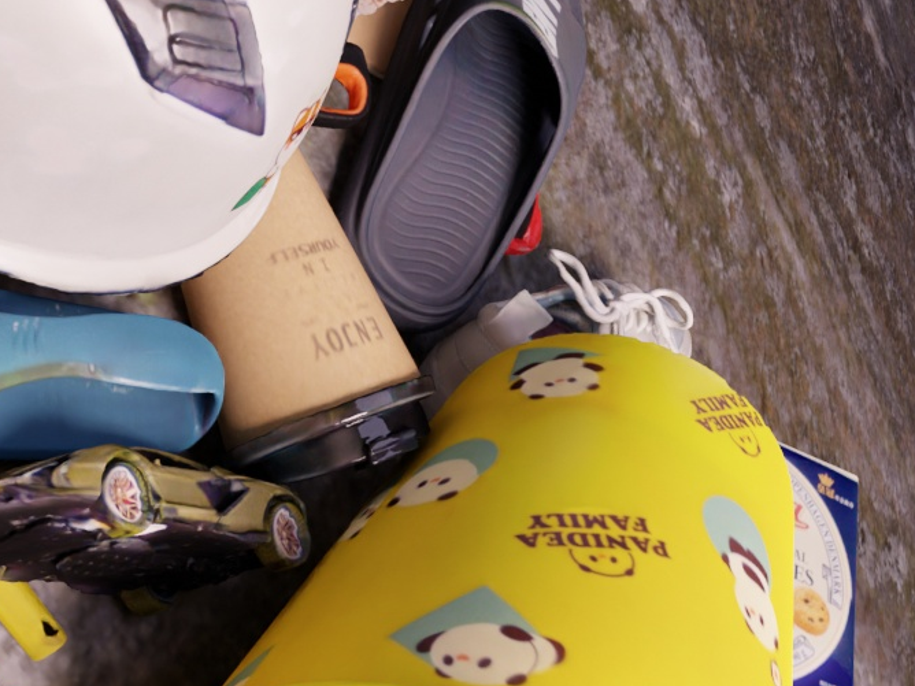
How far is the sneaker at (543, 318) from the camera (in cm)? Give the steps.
Edges: (422, 370), (691, 306)
True size parallel to the image plane ~ 15.7 cm
Size in the image = sqrt((691 - 422)**2 + (370 - 306)**2) = 277 px
Focal length ~ 1260 px
Distance from the camera = focal length * true size / size in the image = 1260 * 15.7 / 277 = 71.4 cm
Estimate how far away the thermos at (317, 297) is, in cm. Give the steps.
Edges: (283, 169), (419, 444)
True size parallel to the image plane ~ 12.7 cm
Size in the image = sqrt((419 - 283)**2 + (444 - 169)**2) = 307 px
Distance from the camera = focal length * true size / size in the image = 1260 * 12.7 / 307 = 52.1 cm
